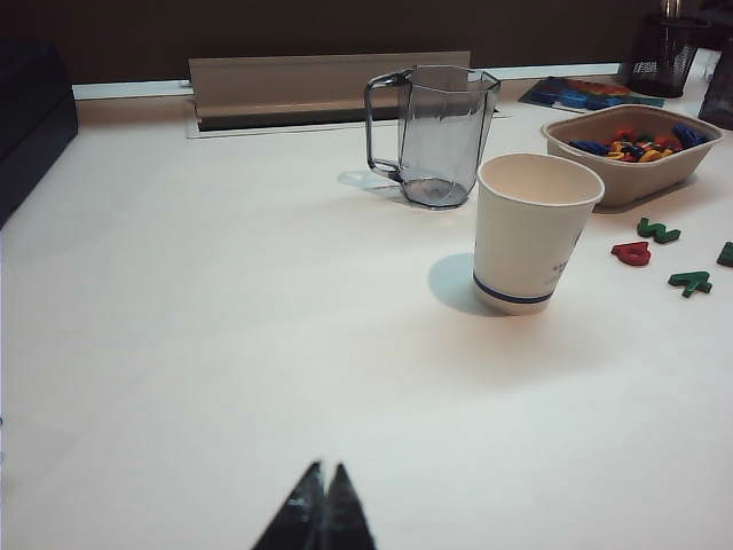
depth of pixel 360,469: 24.1 cm.
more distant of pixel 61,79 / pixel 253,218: Pixel 61,79.
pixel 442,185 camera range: 43.9 cm.
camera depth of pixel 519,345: 31.5 cm.
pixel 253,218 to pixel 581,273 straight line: 25.8 cm.
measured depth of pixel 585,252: 40.5 cm.
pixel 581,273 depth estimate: 38.1 cm.
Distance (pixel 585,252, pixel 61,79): 50.9 cm.
